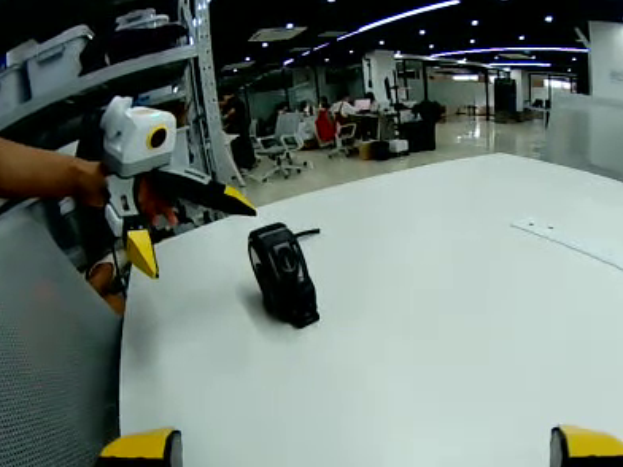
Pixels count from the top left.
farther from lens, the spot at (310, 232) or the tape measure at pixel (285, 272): spot at (310, 232)
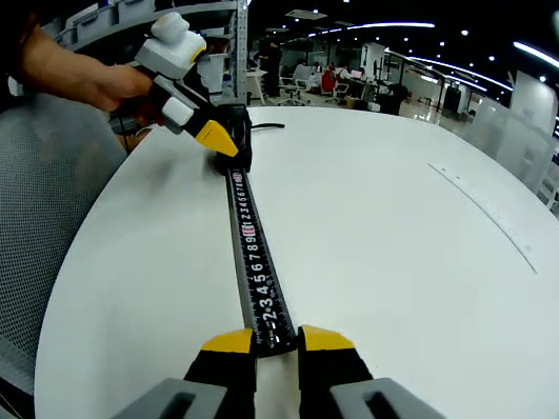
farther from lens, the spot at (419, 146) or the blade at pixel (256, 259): spot at (419, 146)
